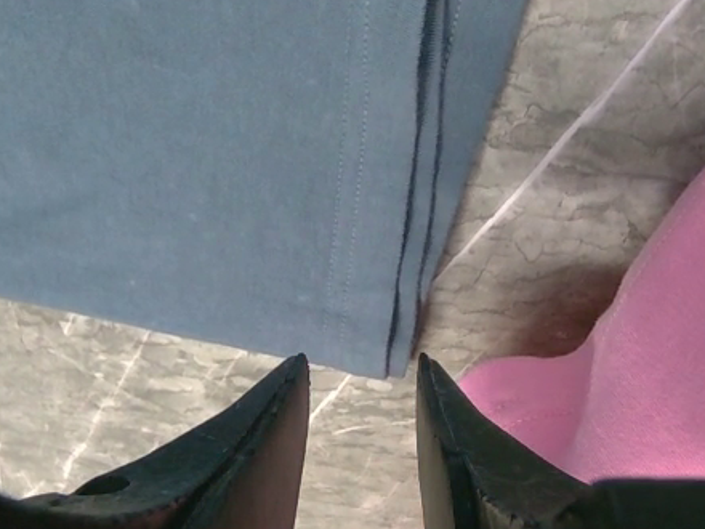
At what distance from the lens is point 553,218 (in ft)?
0.632

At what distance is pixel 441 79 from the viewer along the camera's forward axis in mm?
173

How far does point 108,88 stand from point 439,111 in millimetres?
99

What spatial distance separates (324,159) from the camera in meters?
0.194

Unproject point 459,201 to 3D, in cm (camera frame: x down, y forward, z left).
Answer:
(-1.9, 19.5, -3.3)

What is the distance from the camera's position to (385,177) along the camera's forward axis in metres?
0.193

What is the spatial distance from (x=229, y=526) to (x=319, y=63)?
13.1 cm

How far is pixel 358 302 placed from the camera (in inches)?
8.87

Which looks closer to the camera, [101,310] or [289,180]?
[289,180]

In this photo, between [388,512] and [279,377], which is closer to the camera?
[279,377]

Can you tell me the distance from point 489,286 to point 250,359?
0.101m

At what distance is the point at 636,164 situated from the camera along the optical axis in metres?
0.177

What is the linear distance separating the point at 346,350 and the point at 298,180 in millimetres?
73

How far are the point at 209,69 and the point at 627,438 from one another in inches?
5.85

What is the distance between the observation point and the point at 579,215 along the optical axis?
0.190 meters

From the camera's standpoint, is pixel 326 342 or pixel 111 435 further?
pixel 111 435

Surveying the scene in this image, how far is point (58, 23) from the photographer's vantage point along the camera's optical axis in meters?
0.183

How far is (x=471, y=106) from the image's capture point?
176 millimetres

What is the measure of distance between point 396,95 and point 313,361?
114 millimetres

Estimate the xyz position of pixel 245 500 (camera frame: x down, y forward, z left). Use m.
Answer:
(0.034, 0.088, 0.015)

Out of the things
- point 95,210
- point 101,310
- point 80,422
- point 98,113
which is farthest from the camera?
point 80,422

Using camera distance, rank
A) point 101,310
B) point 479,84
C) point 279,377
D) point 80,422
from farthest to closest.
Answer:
point 80,422 → point 101,310 → point 479,84 → point 279,377

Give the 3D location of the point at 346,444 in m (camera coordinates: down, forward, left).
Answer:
(0.080, 0.277, 0.002)
